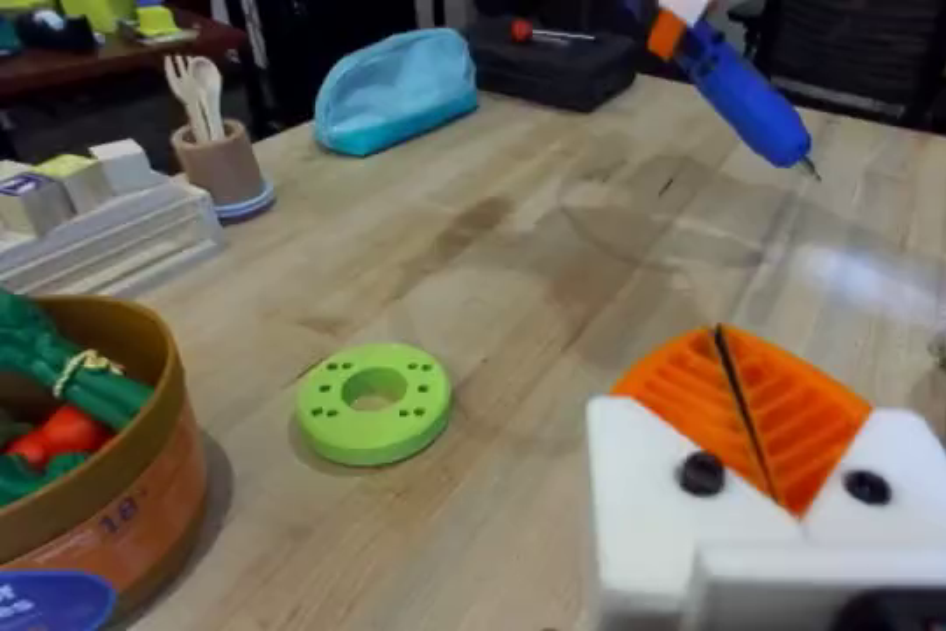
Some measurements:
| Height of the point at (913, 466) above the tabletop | 21.7 cm |
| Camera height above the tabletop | 28.6 cm |
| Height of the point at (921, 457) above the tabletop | 21.7 cm |
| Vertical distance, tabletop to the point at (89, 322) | 8.5 cm |
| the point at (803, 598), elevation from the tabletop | 22.6 cm |
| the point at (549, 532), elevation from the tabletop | 0.0 cm |
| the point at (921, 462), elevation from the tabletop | 21.7 cm |
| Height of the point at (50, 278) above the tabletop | 2.3 cm |
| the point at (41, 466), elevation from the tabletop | 5.7 cm |
